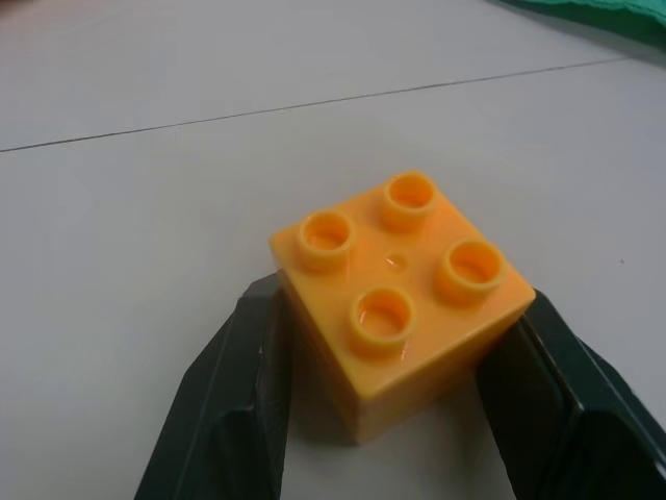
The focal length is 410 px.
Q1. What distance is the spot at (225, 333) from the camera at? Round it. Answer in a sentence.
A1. From the viewpoint of this photo, the spot at (225, 333) is 7 cm away.

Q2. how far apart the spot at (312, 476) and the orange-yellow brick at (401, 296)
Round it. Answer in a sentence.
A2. In the real scene, the spot at (312, 476) and the orange-yellow brick at (401, 296) are separated by 4 cm, point to point.

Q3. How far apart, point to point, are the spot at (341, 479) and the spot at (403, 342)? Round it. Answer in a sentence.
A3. The actual distance between the spot at (341, 479) and the spot at (403, 342) is close to 4 cm.

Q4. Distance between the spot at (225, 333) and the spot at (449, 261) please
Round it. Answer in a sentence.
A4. As the crow flies, the spot at (225, 333) to the spot at (449, 261) is 4 cm.

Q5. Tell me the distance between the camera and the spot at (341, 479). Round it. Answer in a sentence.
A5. The spot at (341, 479) appears at a camera distance of 8 cm.

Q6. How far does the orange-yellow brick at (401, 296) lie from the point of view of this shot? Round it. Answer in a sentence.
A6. Looking through the camera, the orange-yellow brick at (401, 296) is about 7 cm away.

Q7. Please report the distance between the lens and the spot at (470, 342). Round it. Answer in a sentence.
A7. The range from the camera to the spot at (470, 342) is 7 cm.

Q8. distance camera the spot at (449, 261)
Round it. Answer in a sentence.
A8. From where the picture was taken, the spot at (449, 261) is about 7 cm away.

